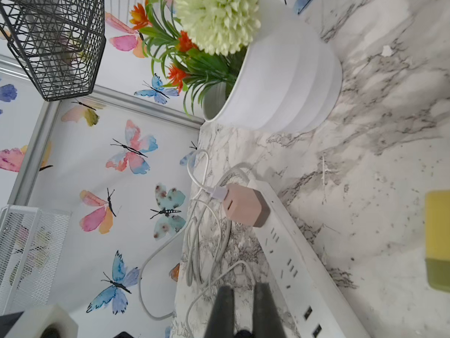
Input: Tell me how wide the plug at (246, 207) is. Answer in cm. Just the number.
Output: 5.3
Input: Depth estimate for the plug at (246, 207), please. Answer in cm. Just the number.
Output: 27.0
